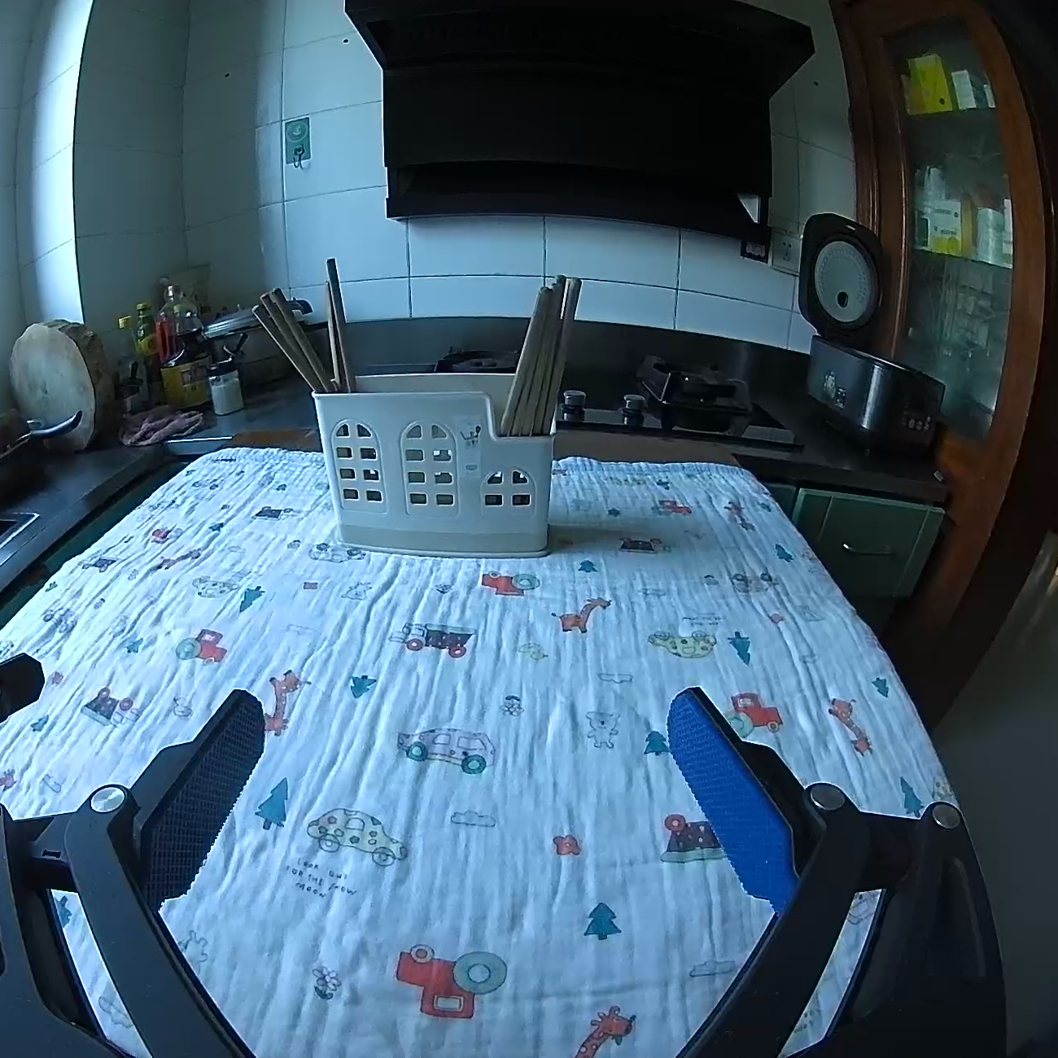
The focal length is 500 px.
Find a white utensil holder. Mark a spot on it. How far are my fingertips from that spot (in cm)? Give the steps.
Where the fingertips would meet: pixel (466, 692), depth ≈ 12.9 cm
White utensil holder: pixel (436, 469), depth ≈ 39.0 cm
Ahead = object depth − fingertip depth = 39.0 − 12.9 = 26.1 cm
Right of the fingertips ≈ -2.1 cm
Down from the fingertips ≈ -10.3 cm
Straight-line distance = √(ahead² + right² + down²) = √(26.1² + (-2.1)² + (-10.3)²) = 28.1 cm
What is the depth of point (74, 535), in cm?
62.0
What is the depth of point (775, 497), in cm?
71.4
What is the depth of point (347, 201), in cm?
98.9
